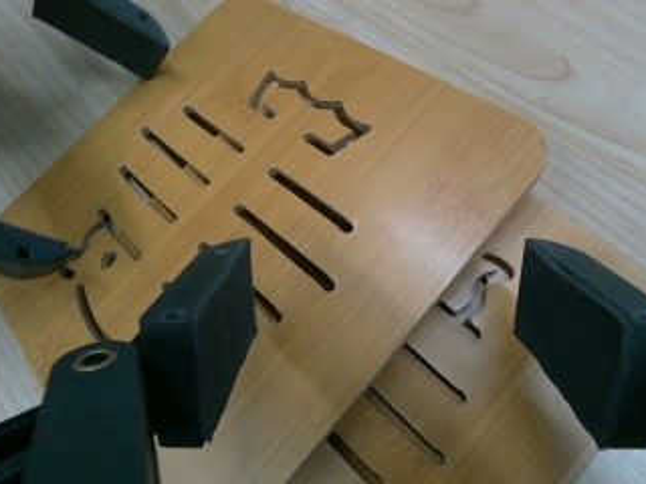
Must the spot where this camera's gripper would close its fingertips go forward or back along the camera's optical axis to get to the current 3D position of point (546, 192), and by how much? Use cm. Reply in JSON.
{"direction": "forward", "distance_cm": 1.9}

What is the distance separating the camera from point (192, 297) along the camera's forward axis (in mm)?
71

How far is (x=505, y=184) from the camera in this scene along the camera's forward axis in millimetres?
98

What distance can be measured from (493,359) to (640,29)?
0.12 metres

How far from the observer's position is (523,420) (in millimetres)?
106

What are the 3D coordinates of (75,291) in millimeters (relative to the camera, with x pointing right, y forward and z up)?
(-74, 137, -15)

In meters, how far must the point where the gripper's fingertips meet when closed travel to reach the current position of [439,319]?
0.02

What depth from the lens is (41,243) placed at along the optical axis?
125mm

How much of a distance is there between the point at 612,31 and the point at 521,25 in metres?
0.03

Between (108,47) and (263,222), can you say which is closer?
(263,222)

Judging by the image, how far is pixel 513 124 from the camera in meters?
0.10

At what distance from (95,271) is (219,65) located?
8.2 centimetres

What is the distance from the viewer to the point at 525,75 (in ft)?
0.47

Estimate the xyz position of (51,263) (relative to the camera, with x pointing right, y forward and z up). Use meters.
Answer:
(-0.075, 0.126, -0.006)

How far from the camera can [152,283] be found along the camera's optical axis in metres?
0.12

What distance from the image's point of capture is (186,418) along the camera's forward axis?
0.218 ft

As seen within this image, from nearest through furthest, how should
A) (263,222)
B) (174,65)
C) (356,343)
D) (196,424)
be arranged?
(196,424), (356,343), (263,222), (174,65)

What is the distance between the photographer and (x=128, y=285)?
0.12 meters

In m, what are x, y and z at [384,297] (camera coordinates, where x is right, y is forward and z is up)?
(0.014, 0.097, -0.012)

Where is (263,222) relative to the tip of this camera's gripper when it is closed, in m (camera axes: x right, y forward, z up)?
(-0.032, 0.009, 0.012)

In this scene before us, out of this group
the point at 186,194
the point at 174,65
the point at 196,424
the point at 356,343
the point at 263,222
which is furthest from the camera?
the point at 174,65

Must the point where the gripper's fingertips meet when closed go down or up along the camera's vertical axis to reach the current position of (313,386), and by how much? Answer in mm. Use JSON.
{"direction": "down", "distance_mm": 25}

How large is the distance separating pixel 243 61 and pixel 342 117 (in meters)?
0.05

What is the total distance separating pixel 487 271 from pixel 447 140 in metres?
0.03

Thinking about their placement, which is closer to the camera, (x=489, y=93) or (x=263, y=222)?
(x=263, y=222)

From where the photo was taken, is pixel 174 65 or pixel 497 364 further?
pixel 174 65
